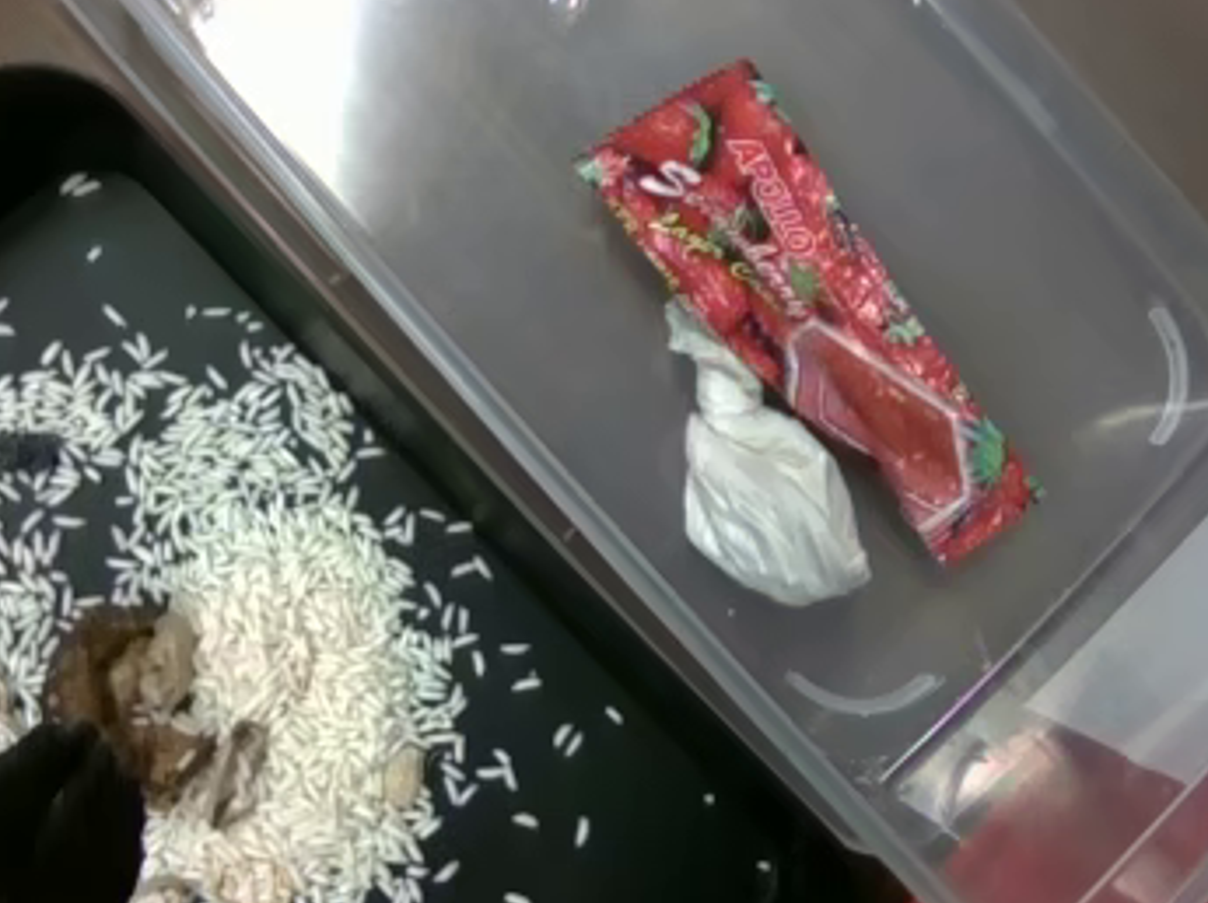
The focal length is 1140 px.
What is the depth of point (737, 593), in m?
0.284
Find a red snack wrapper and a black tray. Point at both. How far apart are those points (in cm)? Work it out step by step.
Red snack wrapper: at (705, 173), depth ≈ 28.1 cm
Black tray: at (716, 883), depth ≈ 27.7 cm
Difference in the image plane ≈ 17.4 cm
Depth difference = 28.1 - 27.7 = 0.4 cm
Straight-line distance = √(difference in the image plane² + depth difference²) = √(17.4² + 0.4²) = 17.4 cm
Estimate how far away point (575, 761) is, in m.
0.274
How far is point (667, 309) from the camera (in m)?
0.277
